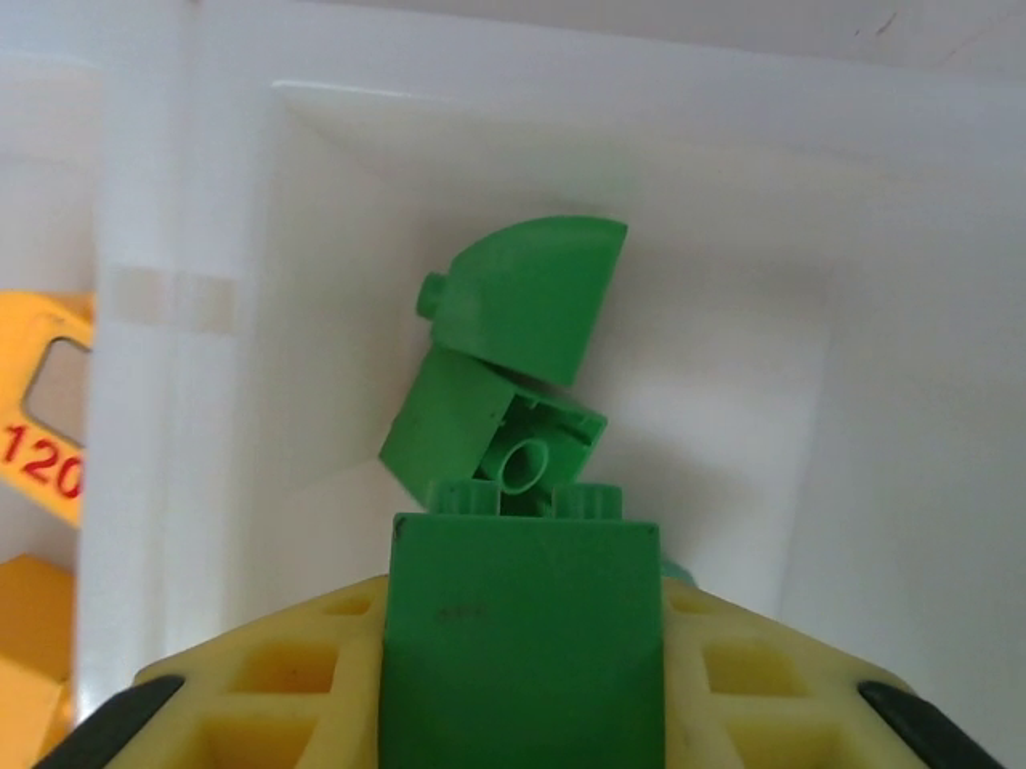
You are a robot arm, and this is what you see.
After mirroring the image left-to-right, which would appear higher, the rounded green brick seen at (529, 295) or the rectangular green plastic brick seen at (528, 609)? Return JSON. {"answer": "the rounded green brick"}
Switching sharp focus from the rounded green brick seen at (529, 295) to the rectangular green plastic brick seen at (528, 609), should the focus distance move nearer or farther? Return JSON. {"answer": "nearer"}
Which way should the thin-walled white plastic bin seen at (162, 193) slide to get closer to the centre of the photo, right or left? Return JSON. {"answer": "right"}
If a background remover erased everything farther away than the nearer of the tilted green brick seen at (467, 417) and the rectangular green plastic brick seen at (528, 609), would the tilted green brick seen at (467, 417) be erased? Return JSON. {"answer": "yes"}
